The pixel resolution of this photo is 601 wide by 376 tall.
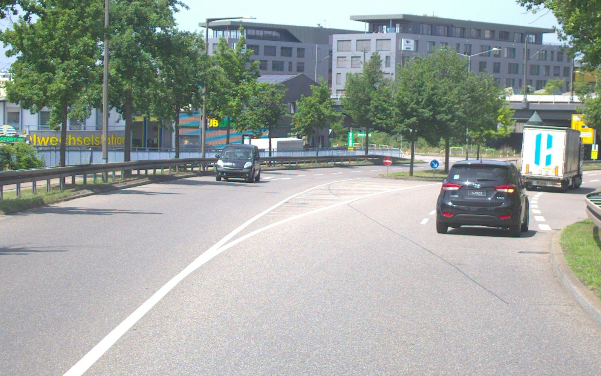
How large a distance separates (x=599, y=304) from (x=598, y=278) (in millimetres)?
2324

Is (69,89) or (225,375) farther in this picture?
(69,89)

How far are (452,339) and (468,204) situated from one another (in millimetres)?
15337

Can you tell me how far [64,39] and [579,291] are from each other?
1111 inches

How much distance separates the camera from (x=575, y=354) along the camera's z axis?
10.4 m

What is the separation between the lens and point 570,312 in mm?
13398

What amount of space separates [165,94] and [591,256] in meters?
46.1

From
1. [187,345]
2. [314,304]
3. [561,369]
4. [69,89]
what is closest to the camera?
[561,369]

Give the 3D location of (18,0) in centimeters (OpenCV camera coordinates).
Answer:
(-613, -404, 2807)

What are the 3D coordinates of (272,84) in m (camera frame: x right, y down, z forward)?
(-1.71, -6.18, 77.71)

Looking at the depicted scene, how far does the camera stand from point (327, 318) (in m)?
12.3

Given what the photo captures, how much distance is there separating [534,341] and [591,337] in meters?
0.60

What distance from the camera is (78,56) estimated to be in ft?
136

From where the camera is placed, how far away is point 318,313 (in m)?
12.6

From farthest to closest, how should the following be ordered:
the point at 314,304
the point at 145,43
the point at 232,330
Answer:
the point at 145,43 > the point at 314,304 > the point at 232,330

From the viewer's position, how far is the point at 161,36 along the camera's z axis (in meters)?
52.6

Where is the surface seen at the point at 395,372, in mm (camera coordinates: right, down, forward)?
(675, 1302, 9222)

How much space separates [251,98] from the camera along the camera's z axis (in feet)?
256

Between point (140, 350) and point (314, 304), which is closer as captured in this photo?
point (140, 350)

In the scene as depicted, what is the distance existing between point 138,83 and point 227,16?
2079 centimetres

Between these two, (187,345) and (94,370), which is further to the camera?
(187,345)

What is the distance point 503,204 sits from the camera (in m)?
26.1

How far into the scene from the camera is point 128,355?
9.76 meters
